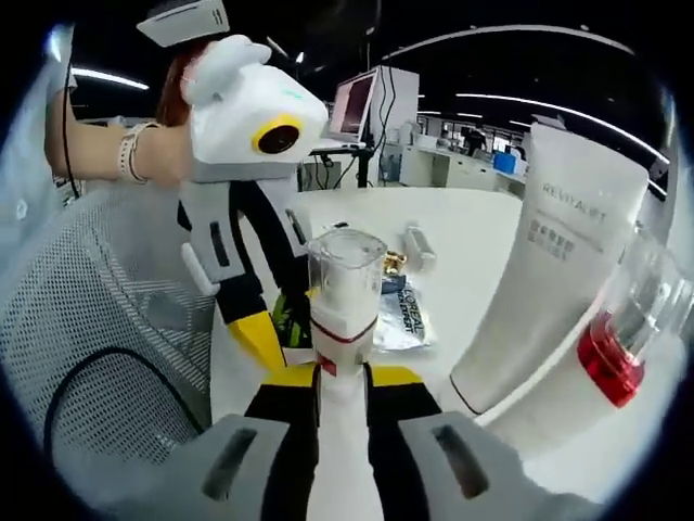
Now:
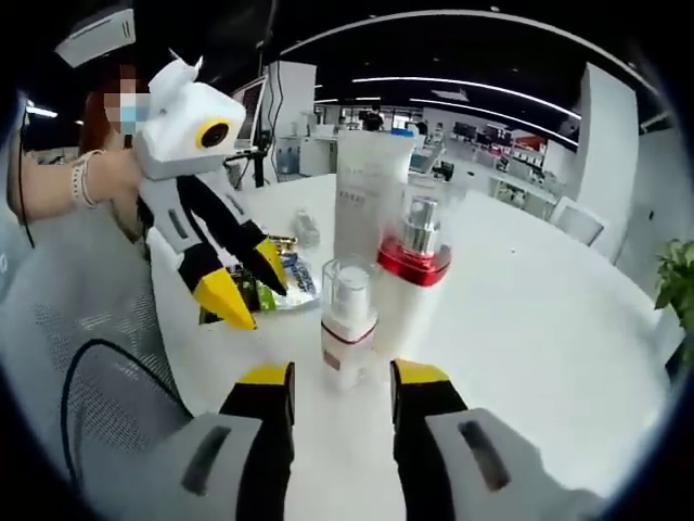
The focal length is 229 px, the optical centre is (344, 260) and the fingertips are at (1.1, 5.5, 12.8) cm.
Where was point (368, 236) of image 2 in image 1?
[564, 302]
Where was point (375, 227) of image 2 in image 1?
[583, 295]
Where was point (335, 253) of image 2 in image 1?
[493, 307]
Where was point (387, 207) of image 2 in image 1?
[608, 269]
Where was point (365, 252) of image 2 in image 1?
[551, 321]
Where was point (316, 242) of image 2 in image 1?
[431, 268]
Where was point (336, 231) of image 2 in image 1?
[506, 277]
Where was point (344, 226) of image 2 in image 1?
[526, 275]
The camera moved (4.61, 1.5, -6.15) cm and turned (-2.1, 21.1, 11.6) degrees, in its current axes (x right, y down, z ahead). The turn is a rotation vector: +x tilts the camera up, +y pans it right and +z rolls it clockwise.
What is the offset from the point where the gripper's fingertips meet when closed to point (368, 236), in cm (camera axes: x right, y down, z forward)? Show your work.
Same point in image 1: (564, 302)
Lens distortion: too large to triangulate
Estimated depth ≈ 14.8 cm
Right of the camera = (x − centre x) × depth ÷ focal length = (368 − 344) × 14.8 ÷ 229 = 1.6 cm
Down from the camera = (y − centre y) × depth ÷ focal length = (236 − 260) × 14.8 ÷ 229 = -1.6 cm
From the fingertips = (right, down, depth) − fingertips = (1.6, -1.6, 14.8) − (1.1, 5.5, 12.8) = (0.5, -7.1, 2.0) cm
Between the fingers? no
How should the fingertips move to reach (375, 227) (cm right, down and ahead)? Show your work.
Same point in image 1: (583, 295)
Lens distortion: too large to triangulate
Estimated depth ≈ 14.2 cm
Right of the camera = (x − centre x) × depth ÷ focal length = (375 − 344) × 14.2 ÷ 229 = 1.9 cm
Down from the camera = (y − centre y) × depth ÷ focal length = (227 − 260) × 14.2 ÷ 229 = -2.0 cm
From the fingertips = (right, down, depth) − fingertips = (1.9, -2.0, 14.2) − (1.1, 5.5, 12.8) = (0.8, -7.5, 1.4) cm
Between the fingers? no
